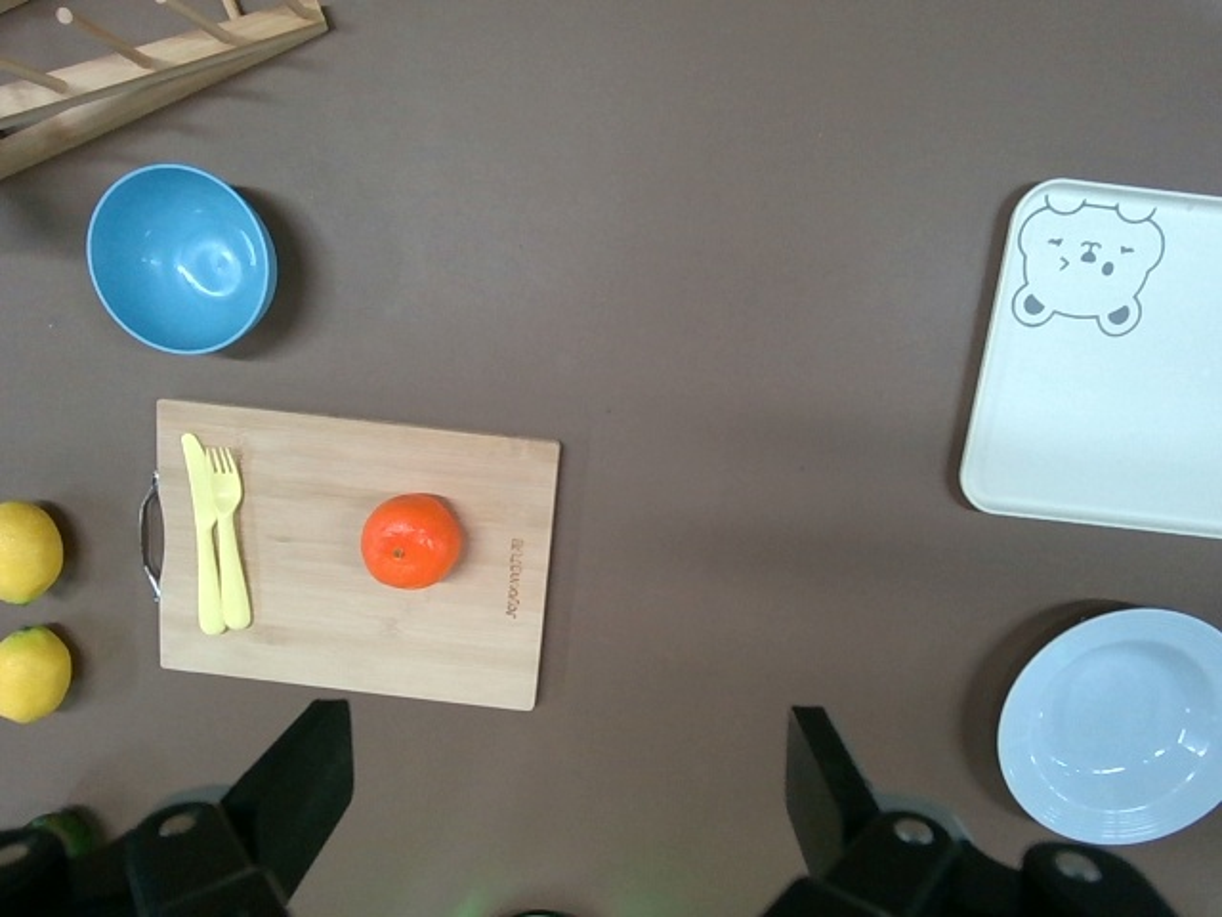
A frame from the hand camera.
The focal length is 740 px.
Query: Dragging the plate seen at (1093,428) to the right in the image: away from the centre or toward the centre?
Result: away from the centre
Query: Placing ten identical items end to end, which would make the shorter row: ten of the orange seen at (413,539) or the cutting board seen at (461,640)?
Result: the orange
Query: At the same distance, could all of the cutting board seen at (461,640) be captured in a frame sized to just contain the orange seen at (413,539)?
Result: no
